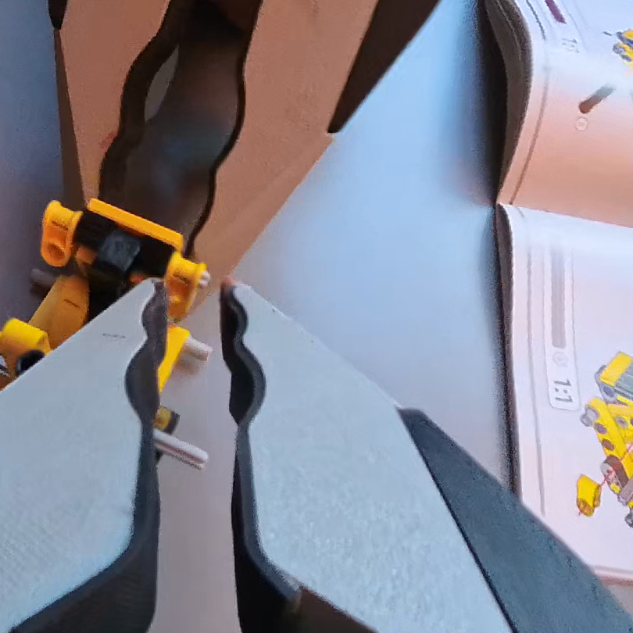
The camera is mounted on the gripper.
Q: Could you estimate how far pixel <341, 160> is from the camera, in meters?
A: 0.228 m
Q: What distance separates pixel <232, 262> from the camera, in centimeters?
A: 16.9 cm
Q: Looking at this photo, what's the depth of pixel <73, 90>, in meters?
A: 0.149 m
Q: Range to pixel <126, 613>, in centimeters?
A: 6.7 cm
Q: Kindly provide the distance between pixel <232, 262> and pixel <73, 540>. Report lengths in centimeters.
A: 10.8 cm
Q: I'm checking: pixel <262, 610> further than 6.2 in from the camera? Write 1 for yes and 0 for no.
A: 0
